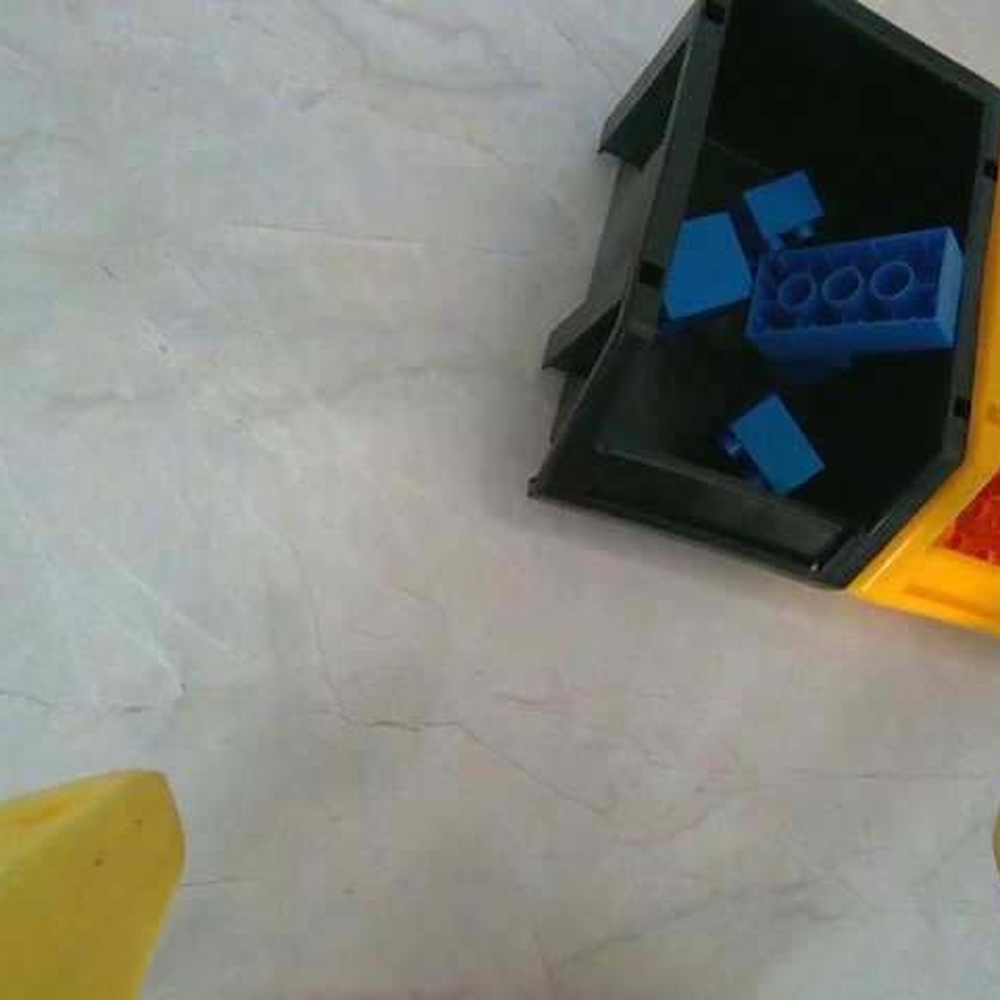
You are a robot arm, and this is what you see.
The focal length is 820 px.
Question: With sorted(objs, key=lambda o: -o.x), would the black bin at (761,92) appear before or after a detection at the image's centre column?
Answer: before

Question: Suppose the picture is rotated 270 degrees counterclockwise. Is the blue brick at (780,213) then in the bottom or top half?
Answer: bottom

